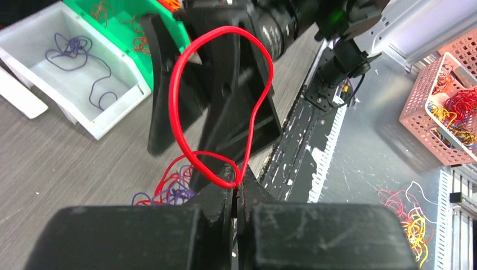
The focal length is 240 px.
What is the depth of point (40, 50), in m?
0.385
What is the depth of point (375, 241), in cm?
3.2
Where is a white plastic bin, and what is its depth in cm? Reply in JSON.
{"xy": [27, 37], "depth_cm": 35.4}
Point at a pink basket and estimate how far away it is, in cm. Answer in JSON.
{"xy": [418, 119], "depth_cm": 63.6}
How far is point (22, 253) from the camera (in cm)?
32.2
